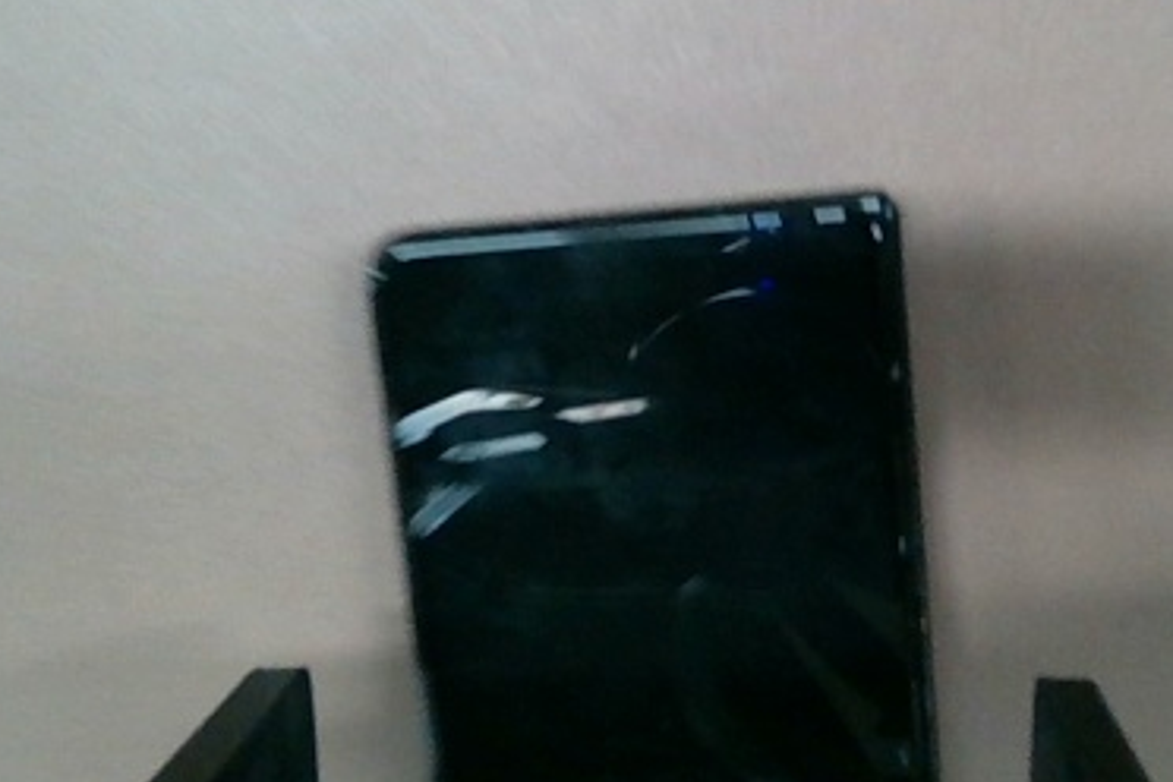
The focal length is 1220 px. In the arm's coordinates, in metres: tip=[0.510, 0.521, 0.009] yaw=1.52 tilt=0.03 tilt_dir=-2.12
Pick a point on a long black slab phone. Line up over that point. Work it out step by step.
Long black slab phone: at (666, 606)
Going straight down, the gripper lands at: (689, 680)
Offset right in the image ~ -0.004 m
Offset up in the image ~ 0.011 m
Image right, in the arm's axes = (cos(yaw), sin(yaw)) = (cos(1.52), sin(1.52)) = (0.051, 0.999)
Image up, in the arm's axes = (-sin(yaw), cos(yaw)) = (-0.999, 0.051)
Move = offset right * image right + offset up * image up = -0.004 * (0.051, 0.999) + 0.011 * (-0.999, 0.051) = (-0.011, -0.003) m
Target = tip + move = (0.510, 0.521) + (-0.011, -0.003) = (0.499, 0.518) m
Length of the move = sqrt((-0.011)**2 + (-0.003)**2) = 0.011 m
Lined up to begin with (within 0.02 m)? 0.011 < 0.02, so yes
